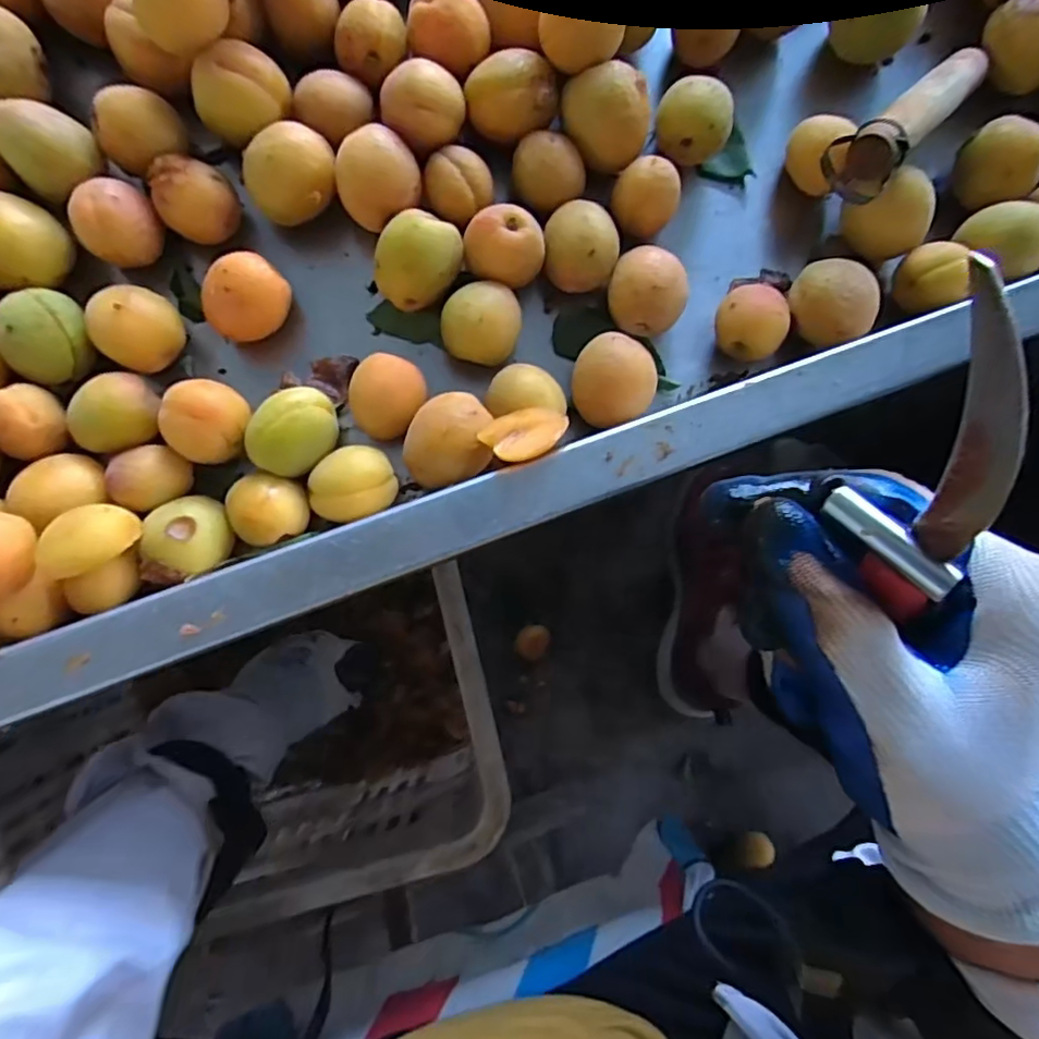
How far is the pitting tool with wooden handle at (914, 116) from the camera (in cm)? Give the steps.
Opposite edges: (969, 47), (834, 192)
True span: about 9.4 cm
Span in pixels = sqrt((969 - 834)^2 + (192 - 47)^2) = 198 px
Focal length: about 660 px
Distance from the camera = focal length * true span / span in pixels = 660 * 9.4 / 198 = 31.3 cm
